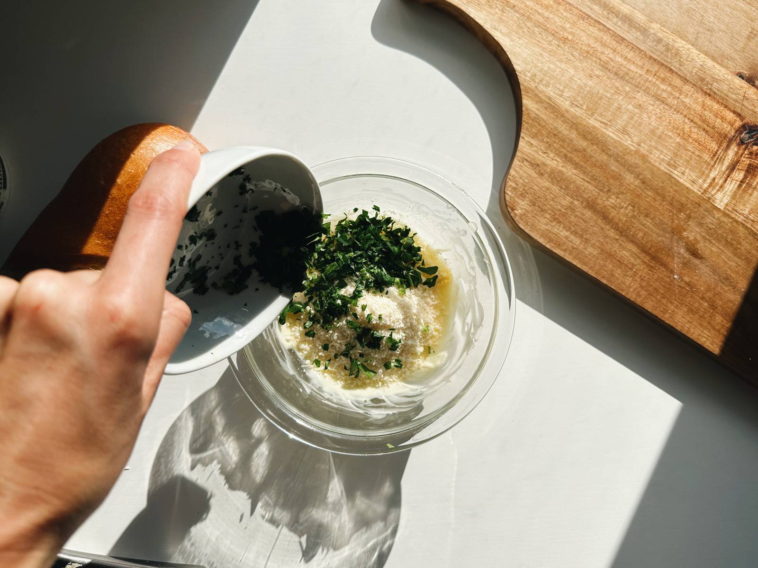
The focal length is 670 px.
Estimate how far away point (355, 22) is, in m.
0.403
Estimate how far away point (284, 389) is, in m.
0.379
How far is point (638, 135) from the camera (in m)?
0.384
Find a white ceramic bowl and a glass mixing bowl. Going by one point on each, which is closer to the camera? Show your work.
White ceramic bowl: at (231, 242), depth ≈ 34.0 cm
Glass mixing bowl: at (459, 346), depth ≈ 38.7 cm
Compare the depths: 34.0 < 38.7
Answer: white ceramic bowl
